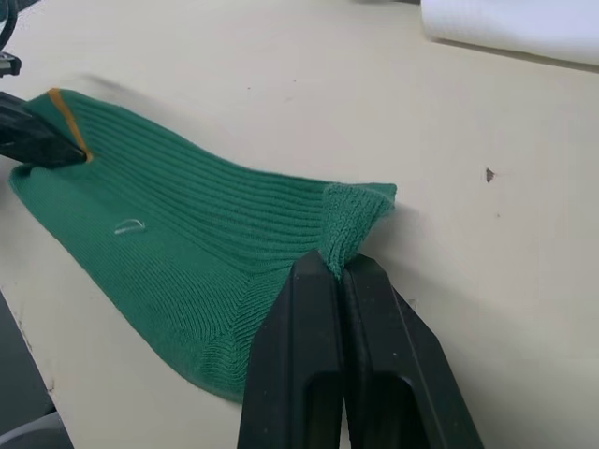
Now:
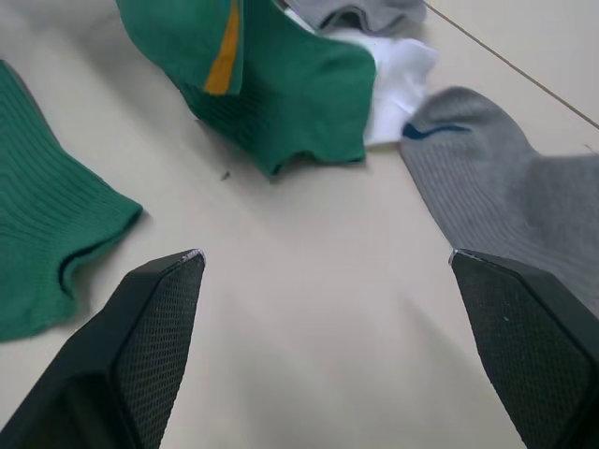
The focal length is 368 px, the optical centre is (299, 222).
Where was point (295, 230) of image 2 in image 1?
out of view
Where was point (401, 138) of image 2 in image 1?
out of view
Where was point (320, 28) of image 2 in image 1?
out of view
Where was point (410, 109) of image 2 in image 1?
out of view
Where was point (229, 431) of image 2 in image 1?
out of view
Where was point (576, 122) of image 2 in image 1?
out of view
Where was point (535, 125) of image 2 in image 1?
out of view
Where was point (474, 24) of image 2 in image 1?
out of view
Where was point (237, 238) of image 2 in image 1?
[559, 213]
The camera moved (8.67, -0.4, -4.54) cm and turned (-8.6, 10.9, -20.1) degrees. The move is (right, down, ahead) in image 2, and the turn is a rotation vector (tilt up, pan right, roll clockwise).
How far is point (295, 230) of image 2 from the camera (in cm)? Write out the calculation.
Match in image 1: out of view, so can't triangulate
Depth by eye: about 17.6 cm
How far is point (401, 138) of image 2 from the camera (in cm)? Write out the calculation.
Match in image 1: out of view, so can't triangulate
Depth by eye: about 20.6 cm
